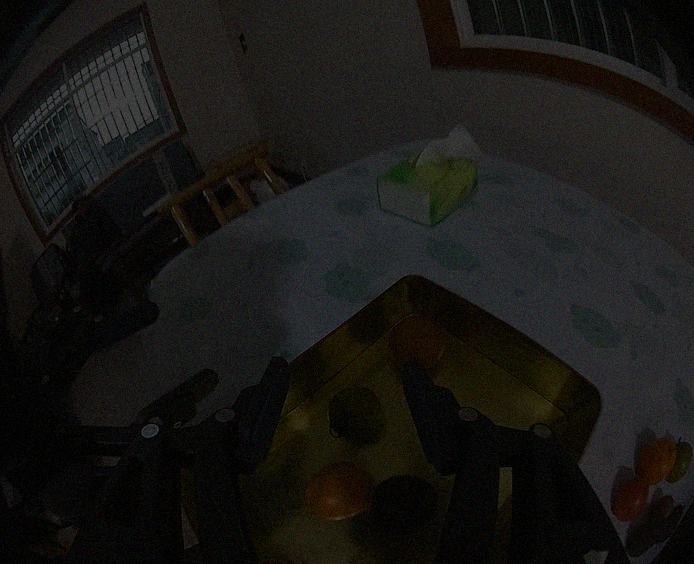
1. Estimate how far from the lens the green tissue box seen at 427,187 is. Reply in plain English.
The range from the camera to the green tissue box seen at 427,187 is 296 millimeters.
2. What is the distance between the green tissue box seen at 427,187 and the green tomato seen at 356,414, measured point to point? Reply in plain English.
The vector from the green tissue box seen at 427,187 to the green tomato seen at 356,414 has a length of 268 millimeters.
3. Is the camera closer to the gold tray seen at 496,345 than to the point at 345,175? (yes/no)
yes
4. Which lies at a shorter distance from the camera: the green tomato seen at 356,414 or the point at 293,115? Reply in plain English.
Of the green tomato seen at 356,414 and the point at 293,115, the one in front from the camera's view is the green tomato seen at 356,414.
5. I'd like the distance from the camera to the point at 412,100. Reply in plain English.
The distance from the camera to the point at 412,100 is 755 millimeters.
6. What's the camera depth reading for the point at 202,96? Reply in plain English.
The z-distance from the camera to the point at 202,96 is 1718 millimeters.
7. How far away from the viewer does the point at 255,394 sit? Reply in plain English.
The distance from the camera to the point at 255,394 comes out to 88 millimeters.
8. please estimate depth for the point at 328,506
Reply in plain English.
In this image, the depth of the point at 328,506 is roughly 117 millimeters.
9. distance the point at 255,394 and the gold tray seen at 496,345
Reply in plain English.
From the point at 255,394 to the gold tray seen at 496,345 it is 160 millimeters.
